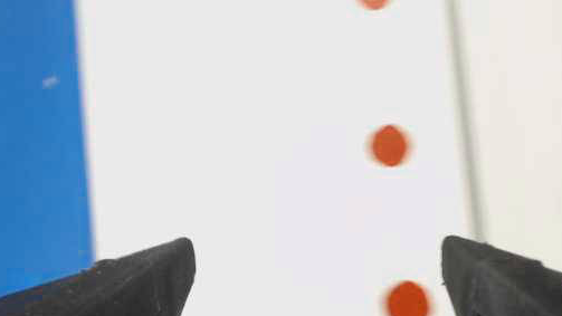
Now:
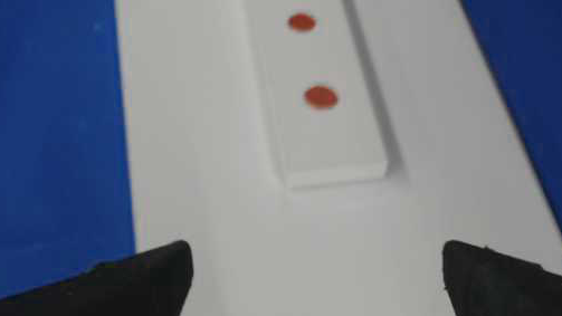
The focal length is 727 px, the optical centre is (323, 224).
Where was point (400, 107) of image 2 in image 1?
hidden
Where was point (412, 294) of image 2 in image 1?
out of view
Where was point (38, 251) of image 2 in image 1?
out of view
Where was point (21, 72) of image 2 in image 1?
out of view
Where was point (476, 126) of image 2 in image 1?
out of view
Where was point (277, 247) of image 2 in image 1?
out of view
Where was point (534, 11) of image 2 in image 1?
out of view
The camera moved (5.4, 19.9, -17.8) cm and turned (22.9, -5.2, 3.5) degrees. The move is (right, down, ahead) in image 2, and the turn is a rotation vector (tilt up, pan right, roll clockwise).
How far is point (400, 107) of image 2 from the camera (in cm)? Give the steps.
Same point in image 1: hidden, so can't triangulate
Estimated depth: about 44.1 cm
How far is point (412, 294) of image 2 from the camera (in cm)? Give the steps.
Same point in image 1: out of view, so can't triangulate
Estimated depth: about 37.2 cm
